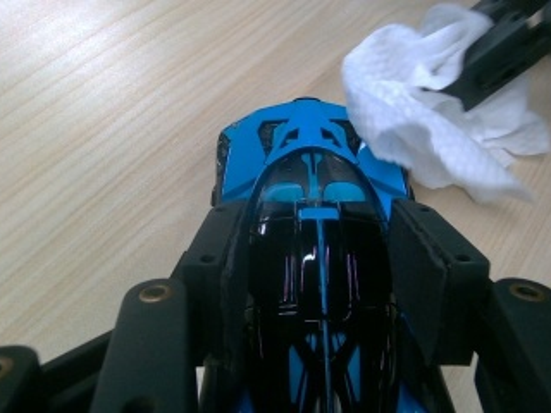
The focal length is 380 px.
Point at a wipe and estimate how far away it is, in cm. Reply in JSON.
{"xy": [455, 145], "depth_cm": 12.9}
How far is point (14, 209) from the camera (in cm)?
14.5
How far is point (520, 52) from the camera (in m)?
0.13
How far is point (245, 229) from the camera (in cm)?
9.0
